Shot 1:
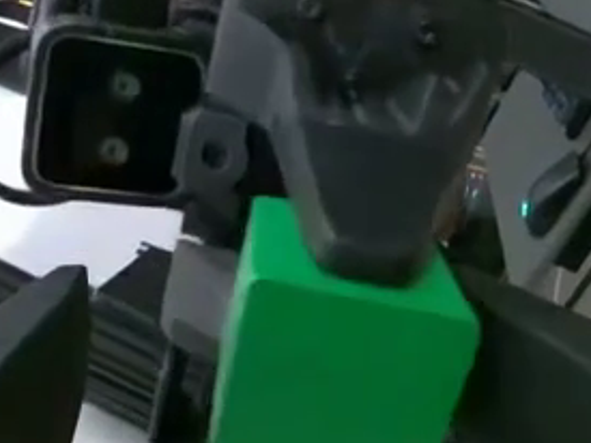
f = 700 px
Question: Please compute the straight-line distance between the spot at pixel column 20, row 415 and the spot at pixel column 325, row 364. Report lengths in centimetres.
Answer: 3.8 centimetres.

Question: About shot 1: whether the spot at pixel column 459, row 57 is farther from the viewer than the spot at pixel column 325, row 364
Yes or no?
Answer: Yes.

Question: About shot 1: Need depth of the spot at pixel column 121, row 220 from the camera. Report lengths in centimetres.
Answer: 351.1 centimetres.

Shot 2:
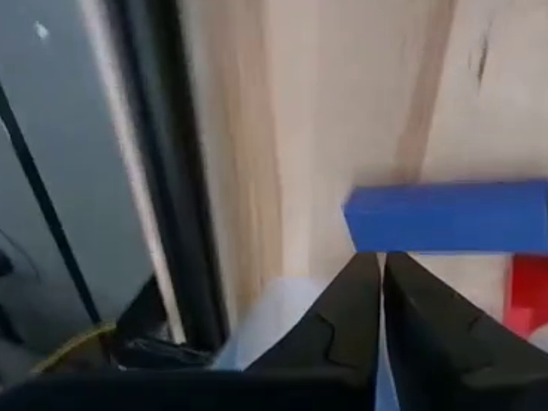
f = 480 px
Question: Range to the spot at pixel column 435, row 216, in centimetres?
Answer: 17.4 centimetres.

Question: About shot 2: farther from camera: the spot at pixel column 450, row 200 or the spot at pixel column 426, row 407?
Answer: The spot at pixel column 450, row 200.

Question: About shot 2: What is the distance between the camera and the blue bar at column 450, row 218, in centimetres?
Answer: 17.1 centimetres.

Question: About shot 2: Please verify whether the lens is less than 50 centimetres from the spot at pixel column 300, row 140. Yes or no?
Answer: Yes.

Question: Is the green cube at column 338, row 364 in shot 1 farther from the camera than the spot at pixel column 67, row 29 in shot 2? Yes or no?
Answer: No.

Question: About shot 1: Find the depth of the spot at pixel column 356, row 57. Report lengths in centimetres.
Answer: 14.2 centimetres.

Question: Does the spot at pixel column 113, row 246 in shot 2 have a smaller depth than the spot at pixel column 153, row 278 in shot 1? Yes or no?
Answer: Yes.

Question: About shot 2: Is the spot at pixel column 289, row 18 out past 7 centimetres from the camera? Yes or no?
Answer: Yes.

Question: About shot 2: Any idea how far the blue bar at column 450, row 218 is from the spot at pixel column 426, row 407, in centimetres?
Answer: 11.3 centimetres.

